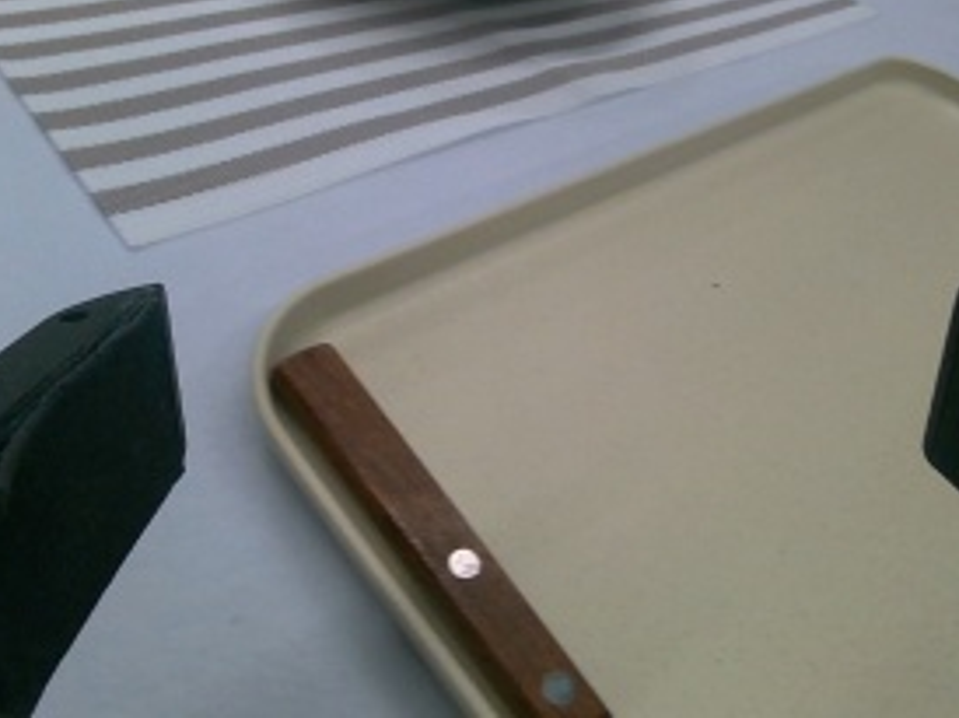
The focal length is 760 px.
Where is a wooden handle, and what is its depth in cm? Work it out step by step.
Location: (526, 667)
Edge pixels: (406, 565), (465, 521)
Apparent size = √((465 - 406)² + (565 - 521)²) = 74 px
Actual size ≈ 1.4 cm
Distance from the camera = focal length · actual size / apparent size = 760 · 1.4 / 74 = 14.4 cm
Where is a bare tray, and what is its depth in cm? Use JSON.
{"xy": [645, 359], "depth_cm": 21.2}
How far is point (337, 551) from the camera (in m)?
0.158
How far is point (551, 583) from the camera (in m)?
0.162
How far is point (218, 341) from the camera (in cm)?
19.1
